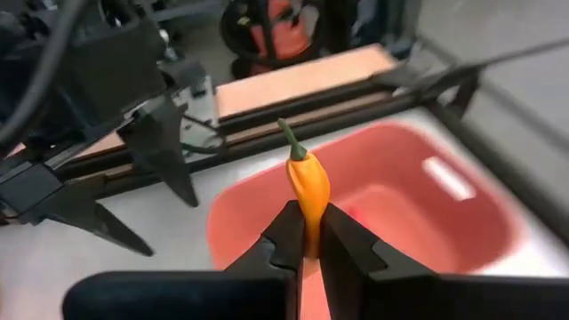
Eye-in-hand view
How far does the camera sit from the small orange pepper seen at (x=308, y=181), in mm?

The camera is 98 mm from the small orange pepper seen at (x=308, y=181).

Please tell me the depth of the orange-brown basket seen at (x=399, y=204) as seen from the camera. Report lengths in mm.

Roughly 298 mm from the viewpoint.

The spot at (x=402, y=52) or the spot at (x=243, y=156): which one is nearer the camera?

That would be the spot at (x=243, y=156).

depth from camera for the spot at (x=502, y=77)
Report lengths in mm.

Looks like 1794 mm.

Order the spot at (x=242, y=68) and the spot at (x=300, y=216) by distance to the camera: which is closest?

Going with the spot at (x=300, y=216).

